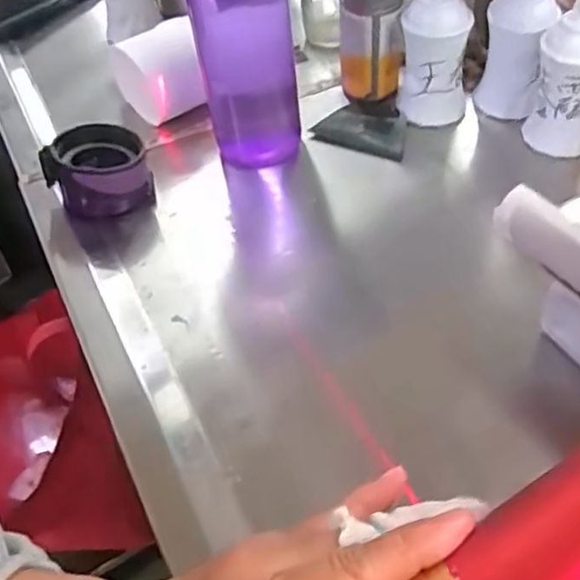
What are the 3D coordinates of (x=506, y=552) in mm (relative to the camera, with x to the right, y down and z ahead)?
(73, 88, 221)

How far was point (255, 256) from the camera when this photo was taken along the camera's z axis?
2.091 feet

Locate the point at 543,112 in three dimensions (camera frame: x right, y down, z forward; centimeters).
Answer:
(19.9, -14.0, 51.4)

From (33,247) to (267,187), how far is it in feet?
4.43

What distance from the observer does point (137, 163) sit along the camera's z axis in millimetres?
504

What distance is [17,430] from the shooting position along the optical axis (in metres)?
0.88

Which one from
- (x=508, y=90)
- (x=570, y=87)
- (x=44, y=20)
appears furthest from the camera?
(x=44, y=20)

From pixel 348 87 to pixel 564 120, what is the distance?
0.19m

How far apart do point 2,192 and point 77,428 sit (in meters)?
1.12

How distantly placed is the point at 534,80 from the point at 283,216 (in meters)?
0.24

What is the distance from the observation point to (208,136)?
1.922 ft

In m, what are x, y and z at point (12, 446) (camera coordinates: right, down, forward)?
(-0.348, 0.197, 0.879)

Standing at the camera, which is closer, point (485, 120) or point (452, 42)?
point (452, 42)

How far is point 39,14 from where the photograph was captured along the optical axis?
73.7 centimetres

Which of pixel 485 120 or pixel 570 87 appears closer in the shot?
pixel 570 87

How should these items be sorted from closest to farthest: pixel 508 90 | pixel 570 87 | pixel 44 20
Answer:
pixel 570 87, pixel 508 90, pixel 44 20

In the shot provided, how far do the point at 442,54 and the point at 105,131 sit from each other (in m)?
0.27

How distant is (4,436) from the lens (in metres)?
0.88

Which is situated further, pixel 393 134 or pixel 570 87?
pixel 393 134

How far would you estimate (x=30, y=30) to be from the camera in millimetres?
741

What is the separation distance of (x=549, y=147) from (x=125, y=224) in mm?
338

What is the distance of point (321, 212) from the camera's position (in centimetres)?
61.9

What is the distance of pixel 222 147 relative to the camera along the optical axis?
574 mm
